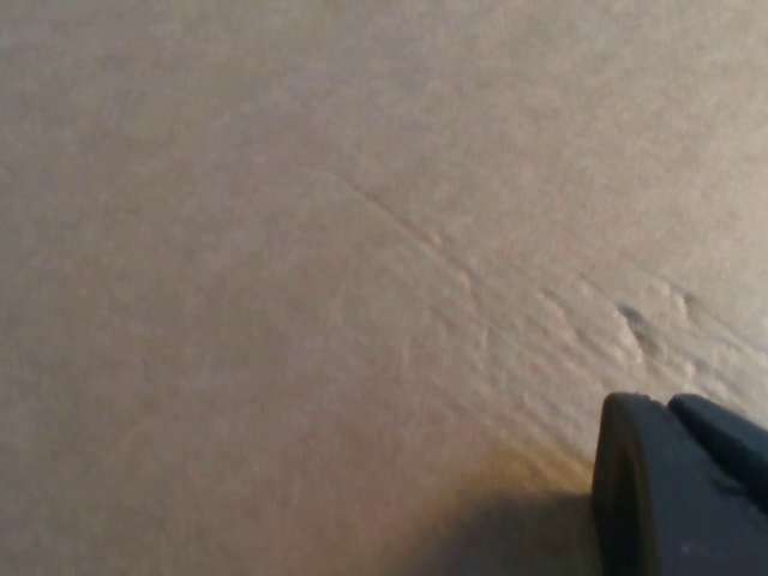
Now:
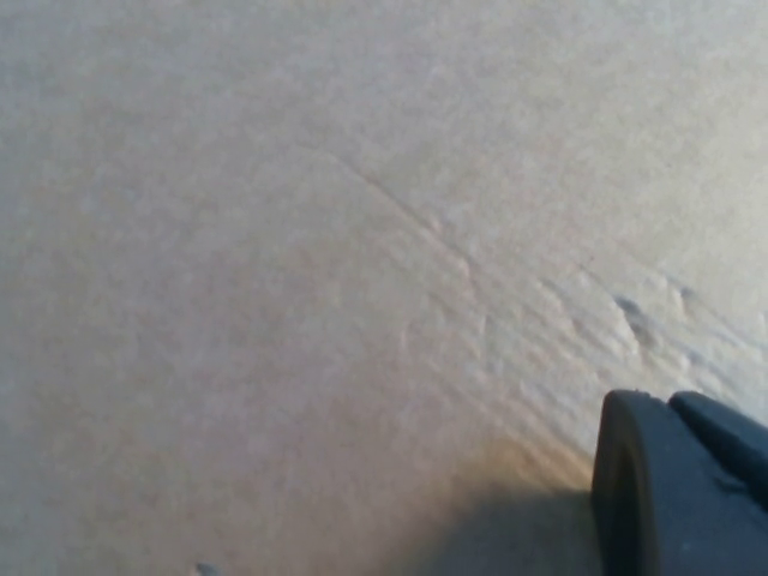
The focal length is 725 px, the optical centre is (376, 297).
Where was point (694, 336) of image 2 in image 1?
[698, 342]
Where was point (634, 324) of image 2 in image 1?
[637, 332]
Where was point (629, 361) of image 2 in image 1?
[633, 369]
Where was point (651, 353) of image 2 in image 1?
[655, 361]
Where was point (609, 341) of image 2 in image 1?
[612, 349]
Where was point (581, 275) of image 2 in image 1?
[582, 284]
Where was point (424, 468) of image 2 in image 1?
[429, 483]
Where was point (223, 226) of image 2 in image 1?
[225, 248]
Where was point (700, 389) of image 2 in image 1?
[704, 394]
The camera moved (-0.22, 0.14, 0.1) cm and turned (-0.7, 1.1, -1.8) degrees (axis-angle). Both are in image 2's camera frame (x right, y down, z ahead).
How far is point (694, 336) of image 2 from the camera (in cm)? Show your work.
Match in image 1: (698, 342)
Lens distortion: small
Without the rotation = (698, 342) rotated by (0.7, -1.1, 1.8) degrees = (680, 343)
Shift in x = 680 − 694 = -14 px
Pixels from centre = 680 − 376 = 304 px
Depth = (focal length × move right − pixels from centre × move ahead) / shift = (725 × (-0.22) − 304 × 0.1) / (-14) = (-159.5 − 30.4) / (-14) = -189.9 / (-14) = 13.6 cm
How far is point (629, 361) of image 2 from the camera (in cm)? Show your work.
Match in image 1: (633, 369)
Lens distortion: small
Without the rotation = (633, 369) rotated by (0.7, -1.1, 1.8) degrees = (615, 367)
Shift in x = 615 − 629 = -14 px
Pixels from centre = 615 − 376 = 239 px
Depth = (focal length × move right − pixels from centre × move ahead) / shift = (725 × (-0.22) − 239 × 0.1) / (-14) = (-159.5 − 23.9) / (-14) = -183.4 / (-14) = 13.1 cm
